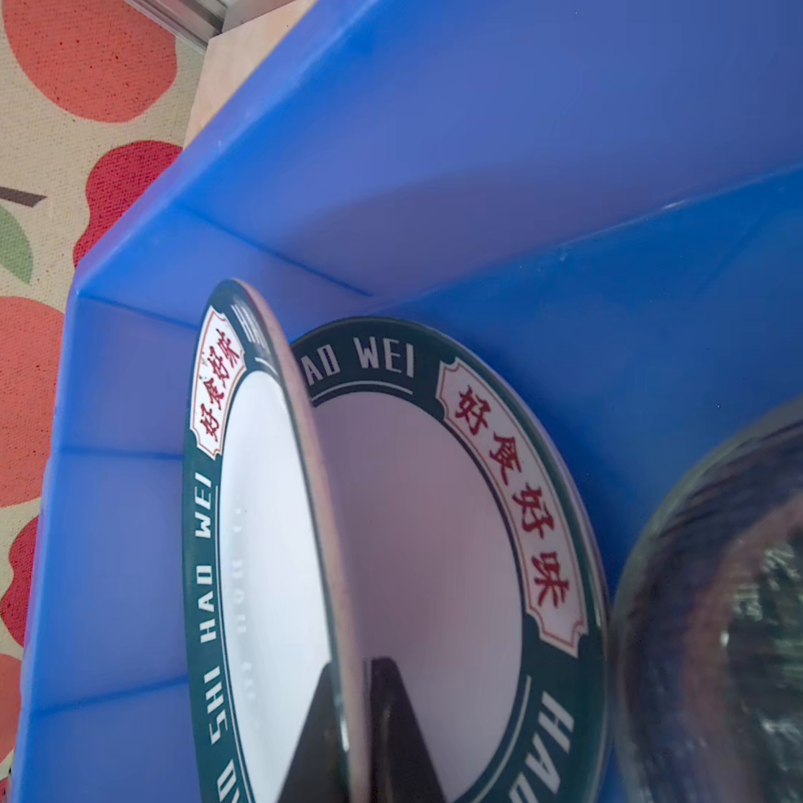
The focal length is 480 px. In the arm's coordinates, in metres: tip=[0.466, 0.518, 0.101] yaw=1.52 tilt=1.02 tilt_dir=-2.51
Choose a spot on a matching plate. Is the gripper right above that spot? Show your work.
Matching plate: at (444, 523)
Where the gripper would land: (494, 647)
Error right in the image ≈ -0.014 m
Error up in the image ≈ 0.032 m
Image right, in the arm's axes = (cos(yaw), sin(yaw)) = (cos(1.52), sin(1.52)) = (0.051, 0.999)
Image up, in the arm's axes = (-sin(yaw), cos(yaw)) = (-0.999, 0.051)
Move = error right * image right + error up * image up = -0.014 * (0.051, 0.999) + 0.032 * (-0.999, 0.051) = (-0.033, -0.012) m
Goal = tip + move = (0.466, 0.518) + (-0.033, -0.012) = (0.433, 0.506) m
Distance to move = sqrt((-0.033)^2 + (-0.012)^2) = 0.035 m
Lined up (within 0.02 m)? 0.035 >= 0.02, so no
